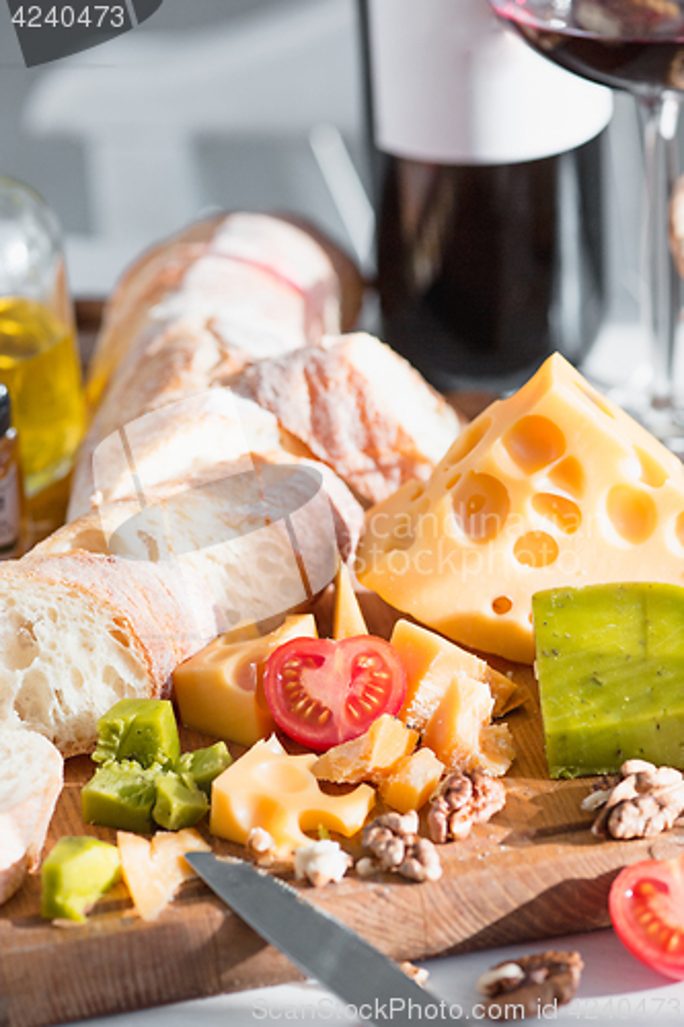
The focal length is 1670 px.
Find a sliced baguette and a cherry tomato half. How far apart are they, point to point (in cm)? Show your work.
Sliced baguette: at (161, 588), depth ≈ 44.0 cm
Cherry tomato half: at (333, 687), depth ≈ 42.0 cm
Gap in the image plane ≈ 5.1 cm
Depth gap = 44.0 - 42.0 = 2.0 cm
Straight-line distance = √(gap in the image plane² + depth gap²) = √(5.1² + 2.0²) = 5.5 cm
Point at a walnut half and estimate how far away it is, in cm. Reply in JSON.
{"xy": [530, 984], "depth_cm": 36.9}
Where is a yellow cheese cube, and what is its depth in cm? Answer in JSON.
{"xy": [282, 800], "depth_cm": 39.4}
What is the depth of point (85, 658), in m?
0.427
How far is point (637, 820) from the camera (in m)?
0.384
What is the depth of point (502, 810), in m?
0.400
